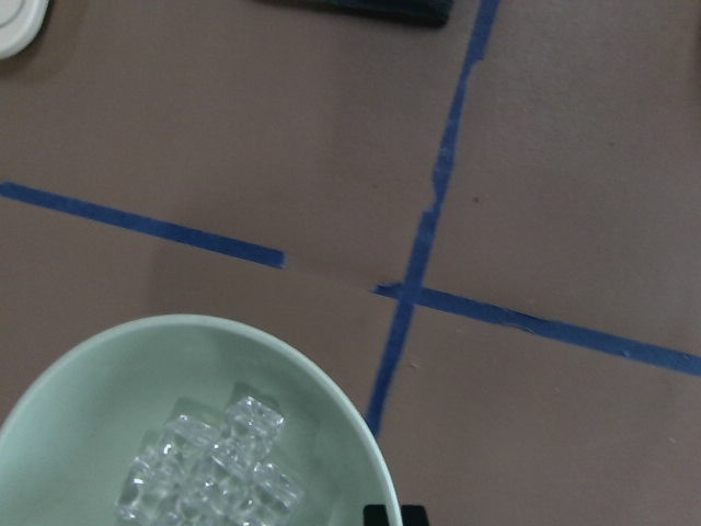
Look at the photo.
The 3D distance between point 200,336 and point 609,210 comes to 20.8 cm.
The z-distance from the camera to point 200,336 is 19.0 cm.
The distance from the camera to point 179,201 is 29.2 cm.
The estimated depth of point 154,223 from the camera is 29.3 cm.
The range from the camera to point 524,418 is 25.9 cm.
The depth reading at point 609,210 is 25.9 cm.
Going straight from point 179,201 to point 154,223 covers 1.9 cm.
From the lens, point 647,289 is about 25.5 cm away.
